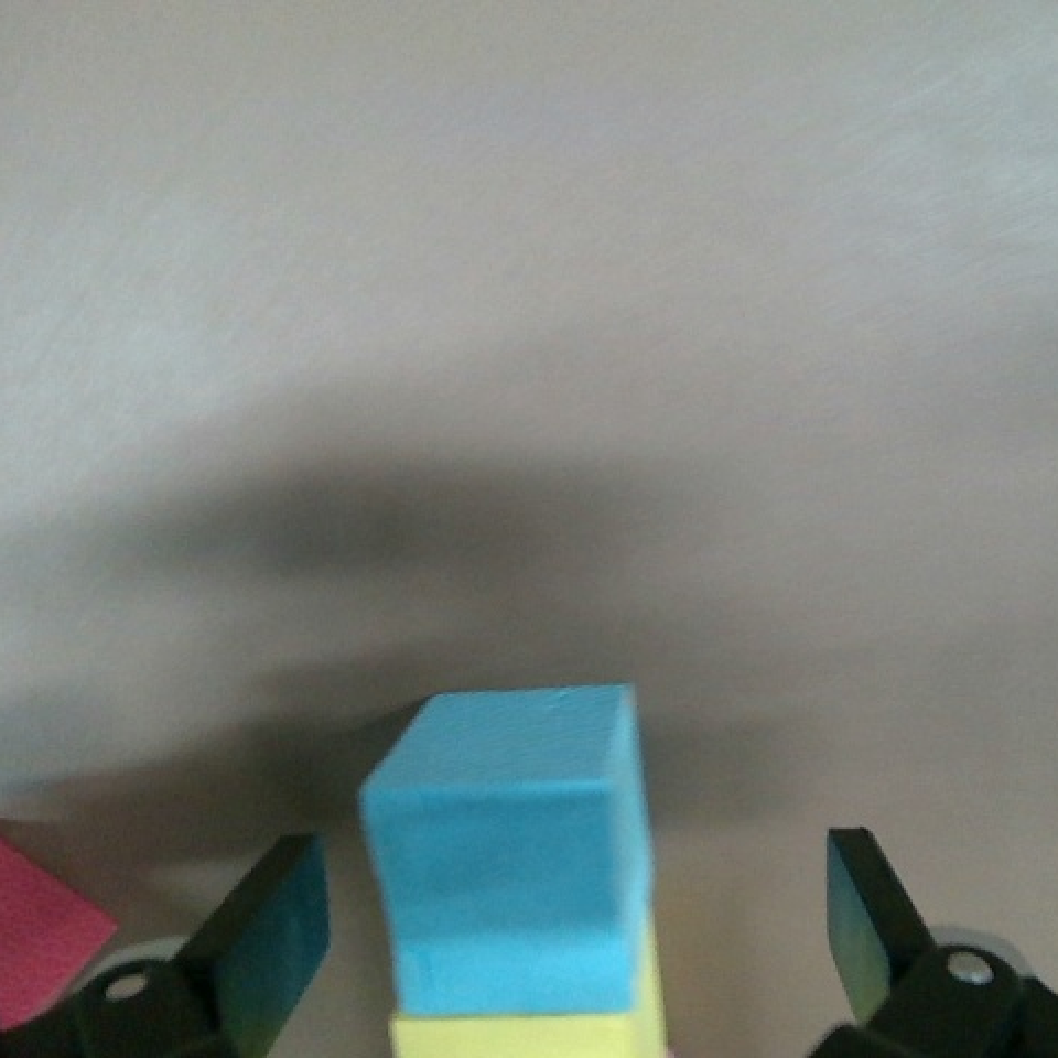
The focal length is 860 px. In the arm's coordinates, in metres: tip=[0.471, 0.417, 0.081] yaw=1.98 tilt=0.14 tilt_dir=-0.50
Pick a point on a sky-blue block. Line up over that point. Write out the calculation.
Sky-blue block: at (510, 847)
Where the gripper would land: (589, 808)
Gap right in the image ≈ -0.017 m
Gap up in the image ≈ -0.010 m
Image right, in the arm's axes = (cos(yaw), sin(yaw)) = (cos(1.98), sin(1.98)) = (-0.398, 0.917)
Image up, in the arm's axes = (-sin(yaw), cos(yaw)) = (-0.917, -0.398)
Move = gap right × image right + gap up × image up = -0.017 × (-0.398, 0.917) + (-0.010) × (-0.917, -0.398) = (0.016, -0.012) m
Target = tip + move = (0.471, 0.417) + (0.016, -0.012) = (0.487, 0.405) m
Distance to move = √(0.016² + (-0.012)²) = 0.02000 m
Already lined up (within 0.02 m)? 0.02000 ≥ 0.02, so no
